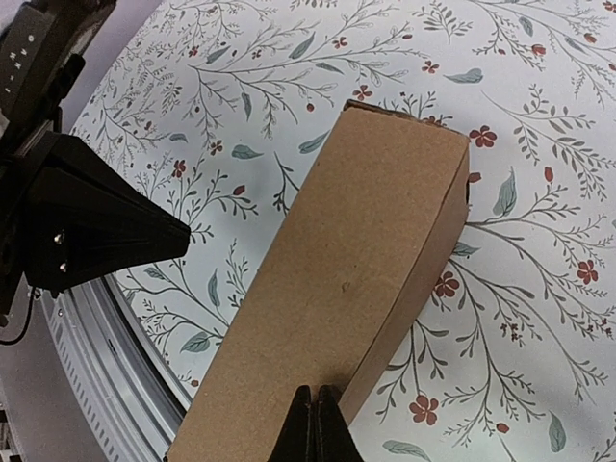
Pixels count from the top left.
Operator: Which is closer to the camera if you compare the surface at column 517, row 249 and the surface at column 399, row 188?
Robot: The surface at column 399, row 188.
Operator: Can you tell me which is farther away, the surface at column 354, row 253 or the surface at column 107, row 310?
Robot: The surface at column 107, row 310.
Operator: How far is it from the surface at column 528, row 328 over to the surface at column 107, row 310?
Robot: Approx. 36.2 cm.
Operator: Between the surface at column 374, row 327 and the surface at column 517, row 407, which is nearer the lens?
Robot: The surface at column 374, row 327.
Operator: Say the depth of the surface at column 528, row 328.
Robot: Approx. 14.8 cm.
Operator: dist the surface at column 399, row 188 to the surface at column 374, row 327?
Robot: Approx. 4.5 cm.
